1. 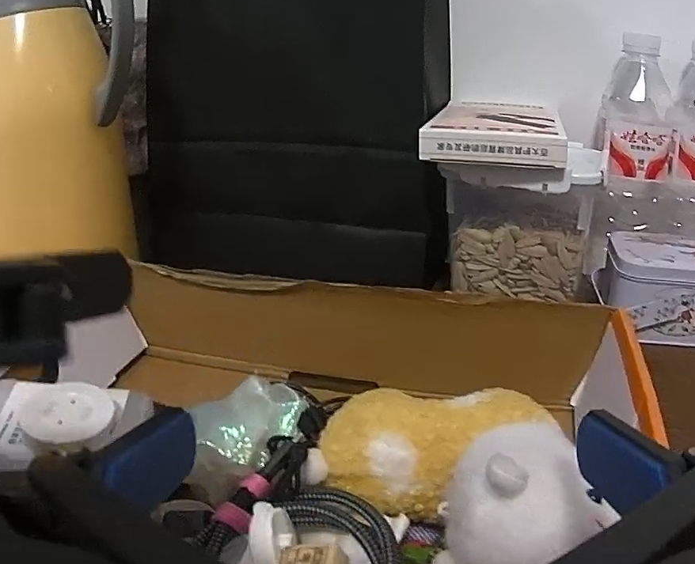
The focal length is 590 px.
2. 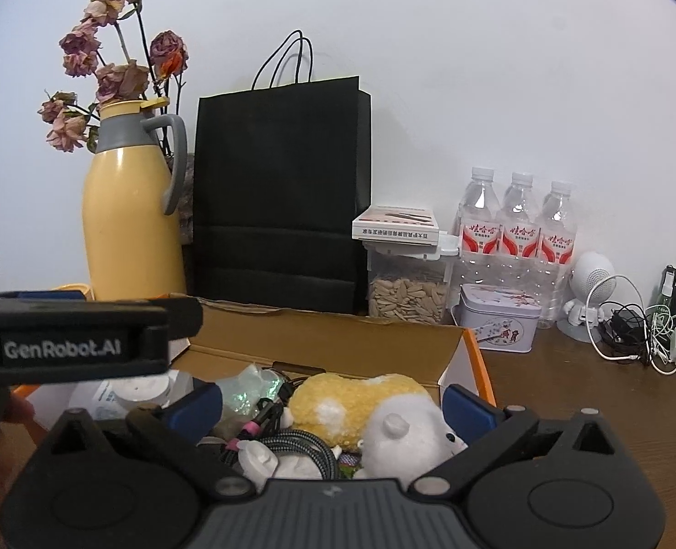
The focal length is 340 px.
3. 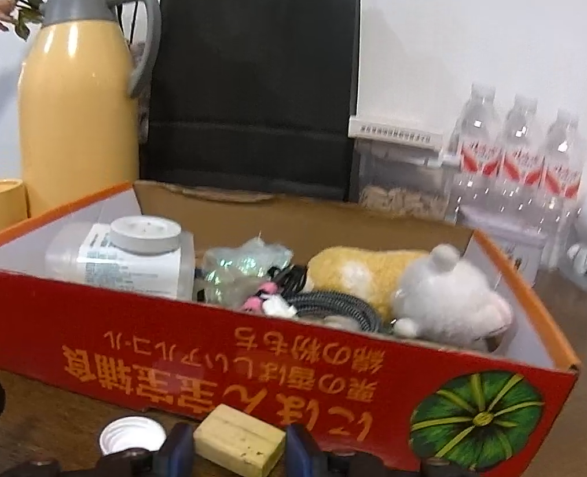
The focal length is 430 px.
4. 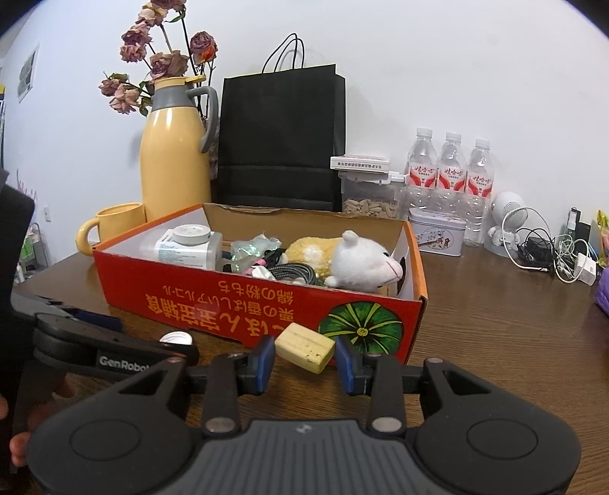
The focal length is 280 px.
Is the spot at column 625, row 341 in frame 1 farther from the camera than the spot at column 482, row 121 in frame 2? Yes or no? No
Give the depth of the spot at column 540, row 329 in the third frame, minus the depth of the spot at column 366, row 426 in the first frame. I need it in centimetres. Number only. -4.2
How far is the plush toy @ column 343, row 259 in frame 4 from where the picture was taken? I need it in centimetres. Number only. 23.3
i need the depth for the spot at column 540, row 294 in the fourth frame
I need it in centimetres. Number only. 32.5
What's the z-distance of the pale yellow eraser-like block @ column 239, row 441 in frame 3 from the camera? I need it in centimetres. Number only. 13.3
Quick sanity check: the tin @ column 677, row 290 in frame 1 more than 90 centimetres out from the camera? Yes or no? No
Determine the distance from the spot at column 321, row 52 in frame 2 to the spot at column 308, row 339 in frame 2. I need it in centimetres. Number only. 45.1
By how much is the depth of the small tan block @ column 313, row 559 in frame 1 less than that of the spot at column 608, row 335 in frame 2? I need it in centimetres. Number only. 22.4
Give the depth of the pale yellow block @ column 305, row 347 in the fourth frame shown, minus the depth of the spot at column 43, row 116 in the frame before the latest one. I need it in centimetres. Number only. -23.6
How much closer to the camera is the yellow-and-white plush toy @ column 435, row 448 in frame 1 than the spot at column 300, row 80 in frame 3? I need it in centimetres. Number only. 25.5
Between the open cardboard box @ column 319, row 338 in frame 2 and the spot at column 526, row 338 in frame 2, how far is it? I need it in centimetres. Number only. 26.7
